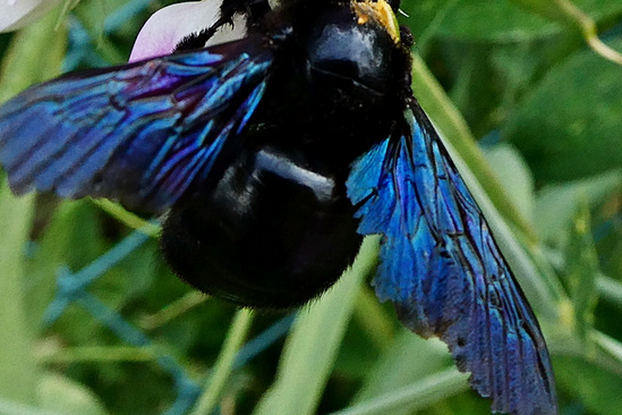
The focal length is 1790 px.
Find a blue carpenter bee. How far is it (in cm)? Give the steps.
Position in the image: (292, 166)
Opposite edges: (77, 73), (547, 356)
Size in the image = √((547 - 77)² + (356 - 73)²) = 549 px
Real size ≈ 3.4 cm
Depth = focal length × real size / size in the image = 1790 × 3.4 / 549 = 11.1 cm
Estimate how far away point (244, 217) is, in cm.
10.9
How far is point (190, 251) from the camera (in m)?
0.111
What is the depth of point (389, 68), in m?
0.110
